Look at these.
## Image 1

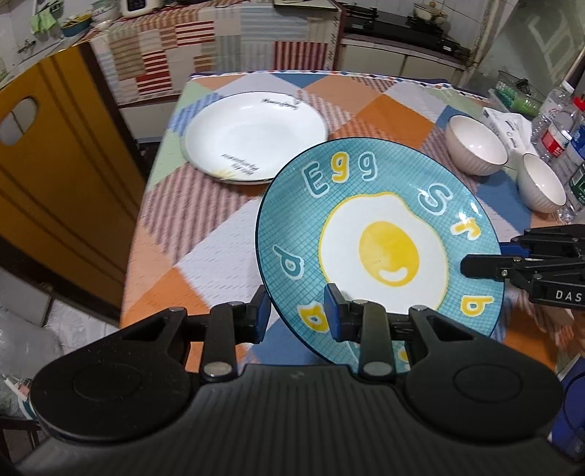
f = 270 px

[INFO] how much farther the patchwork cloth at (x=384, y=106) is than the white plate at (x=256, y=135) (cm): 8
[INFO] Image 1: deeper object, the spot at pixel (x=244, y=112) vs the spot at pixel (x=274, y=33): spot at pixel (x=274, y=33)
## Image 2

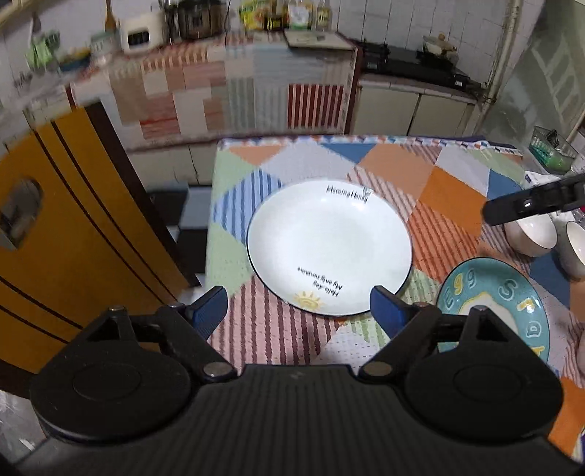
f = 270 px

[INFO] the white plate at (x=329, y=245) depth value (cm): 35
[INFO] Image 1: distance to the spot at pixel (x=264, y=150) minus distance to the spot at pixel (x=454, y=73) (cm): -79
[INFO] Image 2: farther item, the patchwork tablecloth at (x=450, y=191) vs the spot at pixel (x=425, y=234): patchwork tablecloth at (x=450, y=191)
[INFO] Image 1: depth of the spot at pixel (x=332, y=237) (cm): 19
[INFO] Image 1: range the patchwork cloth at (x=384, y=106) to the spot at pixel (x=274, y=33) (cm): 88
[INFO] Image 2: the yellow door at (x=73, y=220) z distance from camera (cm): 28
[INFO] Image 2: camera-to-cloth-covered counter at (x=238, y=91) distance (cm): 107
